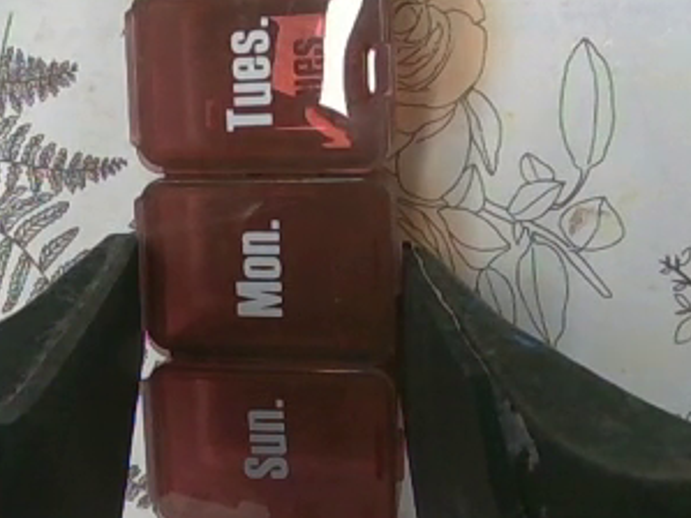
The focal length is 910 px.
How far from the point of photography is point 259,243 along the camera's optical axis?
0.134 m

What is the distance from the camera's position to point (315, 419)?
0.138 meters

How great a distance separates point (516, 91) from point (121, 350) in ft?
0.240

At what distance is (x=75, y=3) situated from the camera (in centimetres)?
15.6

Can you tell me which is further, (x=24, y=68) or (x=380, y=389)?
(x=24, y=68)

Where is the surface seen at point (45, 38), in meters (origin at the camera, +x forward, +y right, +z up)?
(0.158, -0.055, 0.040)

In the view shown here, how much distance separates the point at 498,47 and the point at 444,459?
0.070m

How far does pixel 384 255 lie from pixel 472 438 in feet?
0.150

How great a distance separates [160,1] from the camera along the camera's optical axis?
0.129 m

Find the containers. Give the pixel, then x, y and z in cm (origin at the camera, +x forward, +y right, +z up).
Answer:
(253, 91), at (12.8, -1.3, 2.4)

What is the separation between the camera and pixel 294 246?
0.133 m

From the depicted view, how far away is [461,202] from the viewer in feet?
0.495

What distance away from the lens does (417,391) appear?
12.3 centimetres

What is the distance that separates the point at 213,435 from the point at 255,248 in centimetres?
3.0

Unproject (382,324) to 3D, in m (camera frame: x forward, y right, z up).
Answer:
(0.134, 0.005, -0.009)

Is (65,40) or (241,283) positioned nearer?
(241,283)

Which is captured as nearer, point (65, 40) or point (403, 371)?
point (403, 371)

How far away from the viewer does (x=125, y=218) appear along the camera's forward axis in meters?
0.163
